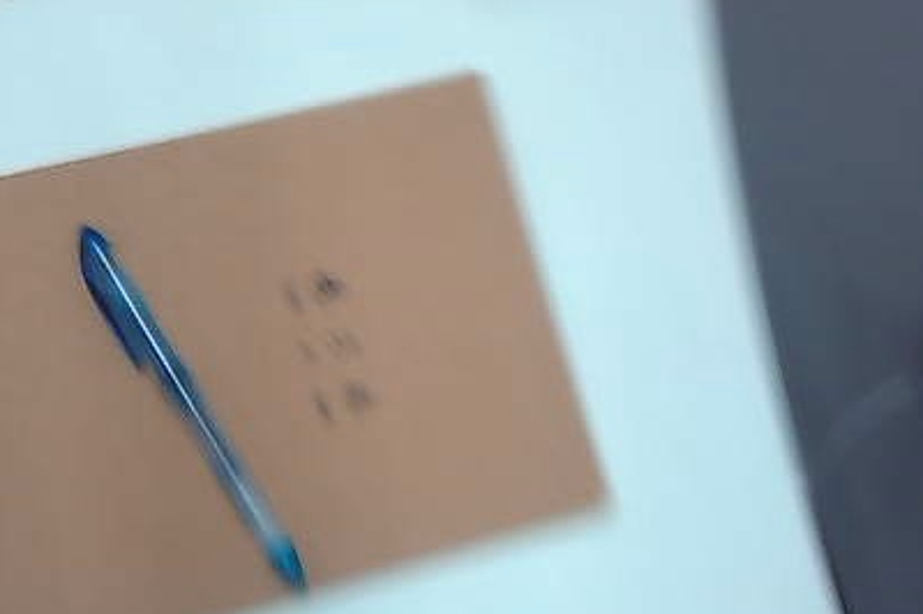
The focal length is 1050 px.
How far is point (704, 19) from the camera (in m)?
0.424
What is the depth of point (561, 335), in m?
0.395
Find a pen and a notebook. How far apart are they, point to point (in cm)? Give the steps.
Pen: pixel (190, 407), depth ≈ 37.5 cm
Notebook: pixel (398, 264), depth ≈ 39.3 cm
Offset across the image ≈ 9.2 cm
Depth offset = 39.3 − 37.5 = 1.8 cm
Total distance = √(offset across the image² + depth offset²) = √(9.2² + 1.8²) = 9.4 cm
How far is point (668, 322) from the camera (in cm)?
40.2
